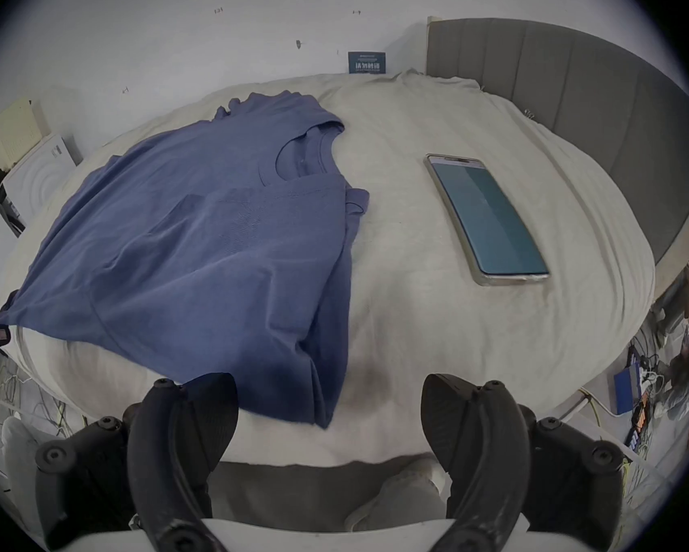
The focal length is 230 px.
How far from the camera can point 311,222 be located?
0.522ft

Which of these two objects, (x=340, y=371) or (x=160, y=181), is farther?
(x=160, y=181)

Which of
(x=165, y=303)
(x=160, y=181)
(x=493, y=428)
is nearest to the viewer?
(x=493, y=428)

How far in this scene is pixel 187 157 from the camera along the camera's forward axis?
26.7 cm

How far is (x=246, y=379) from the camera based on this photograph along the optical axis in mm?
111

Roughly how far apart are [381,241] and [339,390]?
103 mm

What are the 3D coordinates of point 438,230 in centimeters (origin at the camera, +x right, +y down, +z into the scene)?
(7.4, -3.6, 17.0)

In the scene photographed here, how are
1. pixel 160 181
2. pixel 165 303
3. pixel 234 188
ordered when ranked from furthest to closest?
pixel 160 181, pixel 234 188, pixel 165 303

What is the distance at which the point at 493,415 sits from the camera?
73 millimetres

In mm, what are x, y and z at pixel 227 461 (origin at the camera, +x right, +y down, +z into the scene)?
(-63, 105, 90)

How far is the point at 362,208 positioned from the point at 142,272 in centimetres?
19.1

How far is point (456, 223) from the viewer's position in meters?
0.170

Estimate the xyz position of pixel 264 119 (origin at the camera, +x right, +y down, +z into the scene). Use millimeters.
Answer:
(-131, -262, 311)

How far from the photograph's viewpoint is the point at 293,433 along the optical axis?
0.100m

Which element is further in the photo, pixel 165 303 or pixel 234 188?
pixel 234 188

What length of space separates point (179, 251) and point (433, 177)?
24.4cm

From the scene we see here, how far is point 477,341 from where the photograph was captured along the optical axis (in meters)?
0.124

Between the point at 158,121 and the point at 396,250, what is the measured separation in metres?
1.063

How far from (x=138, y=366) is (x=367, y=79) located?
0.783 meters

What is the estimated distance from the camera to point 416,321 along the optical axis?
0.131m

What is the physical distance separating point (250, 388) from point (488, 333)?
145 millimetres

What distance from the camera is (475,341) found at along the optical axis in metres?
0.123

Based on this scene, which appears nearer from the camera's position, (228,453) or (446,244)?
(228,453)
